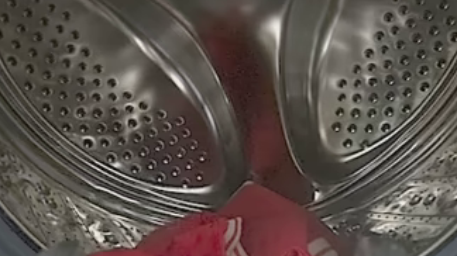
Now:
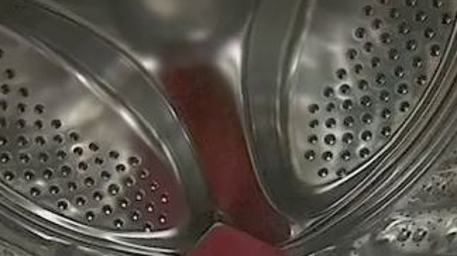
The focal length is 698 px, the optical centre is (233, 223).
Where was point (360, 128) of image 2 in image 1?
[383, 105]
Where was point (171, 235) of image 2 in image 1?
[206, 191]
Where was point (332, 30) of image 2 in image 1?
[362, 15]
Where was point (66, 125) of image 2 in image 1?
[121, 85]
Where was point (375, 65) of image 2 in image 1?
[400, 47]
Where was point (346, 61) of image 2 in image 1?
[373, 42]
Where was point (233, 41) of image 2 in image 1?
[274, 17]
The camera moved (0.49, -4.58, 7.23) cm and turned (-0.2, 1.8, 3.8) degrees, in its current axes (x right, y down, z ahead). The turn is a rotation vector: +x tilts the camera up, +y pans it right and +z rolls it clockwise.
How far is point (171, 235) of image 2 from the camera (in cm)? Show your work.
In image 1: (206, 191)
Lens distortion: small
Without the rotation = (206, 191) rotated by (0.2, -1.8, -3.8) degrees = (182, 191)
Shift in y = 191 - 235 = -44 px
Pixels from centre = 191 - 223 = -32 px
Depth = (focal length * move down - pixels from centre * move ahead) / shift = (698 * (-4.58) - (-32) * 7.23) / (-44) = (-3196.84 - (-231.36)) / (-44) = -2965.48 / (-44) = 67.4 cm
